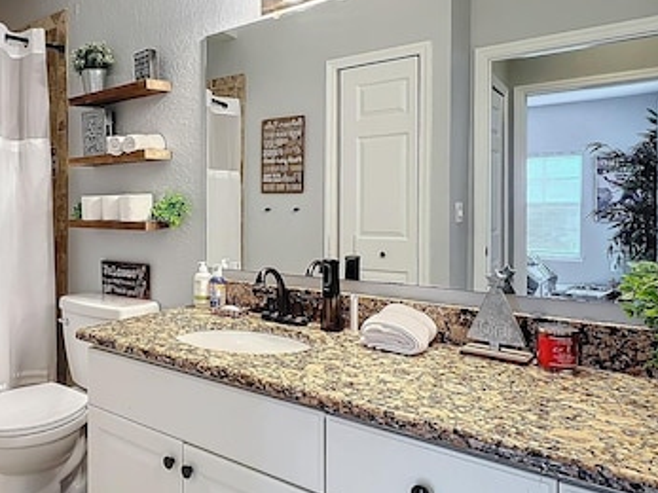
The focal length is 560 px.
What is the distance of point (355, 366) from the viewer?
4.24 feet

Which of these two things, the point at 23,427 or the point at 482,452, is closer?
the point at 482,452

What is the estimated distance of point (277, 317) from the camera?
1.74m

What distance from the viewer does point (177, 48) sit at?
201cm

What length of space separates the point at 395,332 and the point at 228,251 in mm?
759

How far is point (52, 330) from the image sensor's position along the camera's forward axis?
94.6 inches

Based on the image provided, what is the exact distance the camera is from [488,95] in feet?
4.86

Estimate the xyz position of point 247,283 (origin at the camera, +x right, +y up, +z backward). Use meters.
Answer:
(-0.29, -0.12, -1.92)

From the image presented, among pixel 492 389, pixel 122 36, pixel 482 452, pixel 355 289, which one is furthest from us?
pixel 122 36

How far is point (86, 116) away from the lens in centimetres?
229

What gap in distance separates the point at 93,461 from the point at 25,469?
0.47 meters

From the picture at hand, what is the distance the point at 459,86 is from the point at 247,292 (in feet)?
3.07

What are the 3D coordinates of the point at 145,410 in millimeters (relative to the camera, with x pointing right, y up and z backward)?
(-471, -414, -1381)

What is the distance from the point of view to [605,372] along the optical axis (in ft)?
4.42

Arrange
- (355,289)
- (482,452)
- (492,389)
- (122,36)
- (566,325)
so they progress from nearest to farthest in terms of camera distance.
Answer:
(482,452)
(492,389)
(566,325)
(355,289)
(122,36)

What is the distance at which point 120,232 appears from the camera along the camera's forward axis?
88.5 inches

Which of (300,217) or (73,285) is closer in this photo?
(300,217)

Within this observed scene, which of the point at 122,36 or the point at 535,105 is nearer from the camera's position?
the point at 535,105

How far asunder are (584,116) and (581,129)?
3cm

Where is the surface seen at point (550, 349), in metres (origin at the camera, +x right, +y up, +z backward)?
(0.47, -0.22, -1.34)

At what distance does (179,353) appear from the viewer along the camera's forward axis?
130 centimetres

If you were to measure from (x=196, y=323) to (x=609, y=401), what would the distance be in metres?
1.07

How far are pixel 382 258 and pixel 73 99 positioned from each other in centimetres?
149
